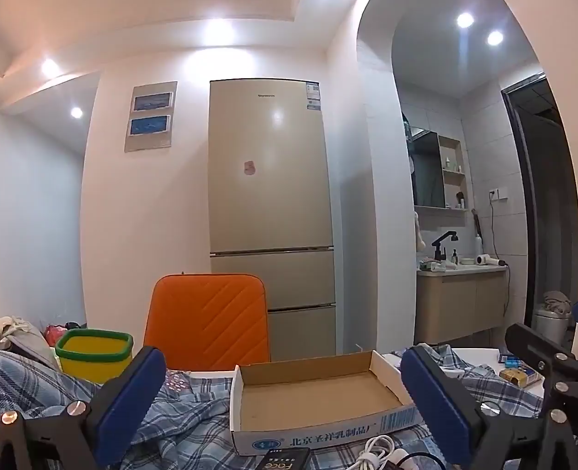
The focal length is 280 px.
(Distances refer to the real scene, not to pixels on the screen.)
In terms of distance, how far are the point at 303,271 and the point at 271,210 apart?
11.34 inches

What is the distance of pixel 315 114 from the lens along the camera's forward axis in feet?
4.078

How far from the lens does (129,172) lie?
1.547 meters

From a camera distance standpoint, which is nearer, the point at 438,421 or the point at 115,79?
the point at 438,421

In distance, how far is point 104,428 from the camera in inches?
2.19

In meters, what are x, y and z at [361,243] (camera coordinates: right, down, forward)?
(0.396, 0.045, 1.511)

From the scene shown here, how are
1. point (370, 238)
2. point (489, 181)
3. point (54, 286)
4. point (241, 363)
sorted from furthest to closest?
point (54, 286), point (489, 181), point (370, 238), point (241, 363)

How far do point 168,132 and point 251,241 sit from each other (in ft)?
3.384

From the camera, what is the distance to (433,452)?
0.615ft

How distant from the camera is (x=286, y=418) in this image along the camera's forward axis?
0.325m

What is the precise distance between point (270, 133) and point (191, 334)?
35.07 inches

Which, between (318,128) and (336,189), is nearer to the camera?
(318,128)

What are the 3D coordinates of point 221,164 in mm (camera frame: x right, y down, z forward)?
(-280, -301, 1146)

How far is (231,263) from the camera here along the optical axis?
3.693 ft

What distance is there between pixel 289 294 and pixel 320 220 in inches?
13.30

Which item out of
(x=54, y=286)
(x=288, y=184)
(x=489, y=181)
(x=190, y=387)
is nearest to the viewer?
(x=190, y=387)

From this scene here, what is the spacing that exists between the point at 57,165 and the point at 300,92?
306.2cm

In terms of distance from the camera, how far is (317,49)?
1.821m

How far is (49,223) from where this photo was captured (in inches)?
92.14

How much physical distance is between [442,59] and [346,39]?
0.801m

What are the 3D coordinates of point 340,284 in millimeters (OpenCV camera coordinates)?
(333, 312, 1769)

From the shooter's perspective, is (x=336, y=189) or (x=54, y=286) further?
(x=54, y=286)

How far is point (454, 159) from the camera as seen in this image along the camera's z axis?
1.953m
